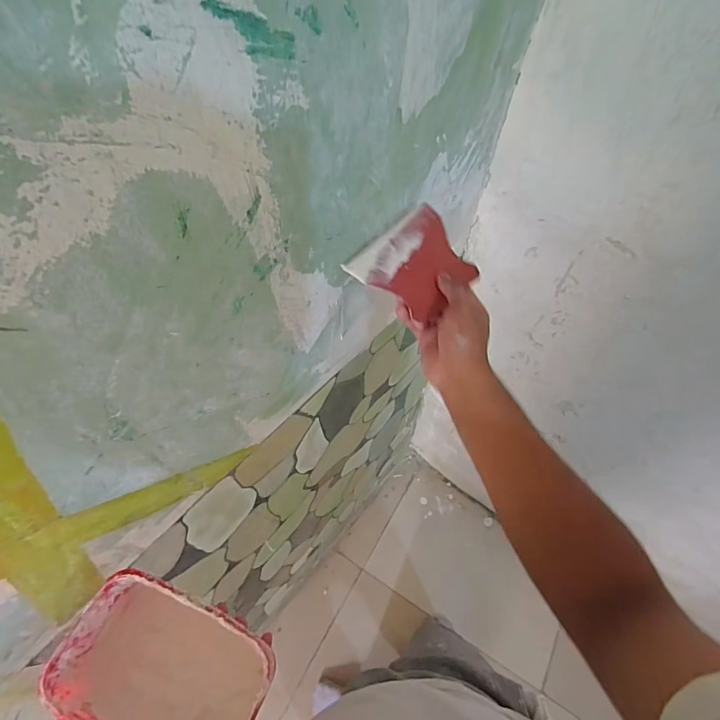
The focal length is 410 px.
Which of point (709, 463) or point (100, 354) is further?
point (709, 463)

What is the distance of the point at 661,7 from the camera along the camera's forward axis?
415mm

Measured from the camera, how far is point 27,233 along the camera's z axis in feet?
0.695

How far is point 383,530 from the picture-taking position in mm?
1439

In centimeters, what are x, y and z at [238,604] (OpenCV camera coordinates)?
(-26.7, 53.7, 90.9)

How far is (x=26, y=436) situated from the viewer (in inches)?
10.88

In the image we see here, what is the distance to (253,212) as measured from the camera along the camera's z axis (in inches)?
12.64

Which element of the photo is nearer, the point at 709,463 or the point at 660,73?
the point at 660,73

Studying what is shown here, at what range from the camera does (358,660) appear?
1.239 meters

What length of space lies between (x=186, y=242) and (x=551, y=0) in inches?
19.62

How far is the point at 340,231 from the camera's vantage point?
16.92 inches

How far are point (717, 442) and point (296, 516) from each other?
0.811 m

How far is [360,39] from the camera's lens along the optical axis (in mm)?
306

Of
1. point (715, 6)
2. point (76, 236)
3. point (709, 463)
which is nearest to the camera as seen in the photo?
point (76, 236)

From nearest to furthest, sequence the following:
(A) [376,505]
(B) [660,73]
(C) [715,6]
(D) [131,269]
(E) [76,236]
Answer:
(E) [76,236], (D) [131,269], (C) [715,6], (B) [660,73], (A) [376,505]

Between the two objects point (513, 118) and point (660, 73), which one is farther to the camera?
point (513, 118)

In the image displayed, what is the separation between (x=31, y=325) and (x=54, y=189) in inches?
3.19

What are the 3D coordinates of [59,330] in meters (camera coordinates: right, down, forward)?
(-0.185, -0.018, 0.254)

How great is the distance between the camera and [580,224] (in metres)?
0.613

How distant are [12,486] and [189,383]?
5.63 inches

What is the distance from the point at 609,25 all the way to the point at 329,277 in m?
0.410

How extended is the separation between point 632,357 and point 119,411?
2.515ft

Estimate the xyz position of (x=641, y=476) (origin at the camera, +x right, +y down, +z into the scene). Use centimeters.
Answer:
(59.1, 24.4, 86.7)
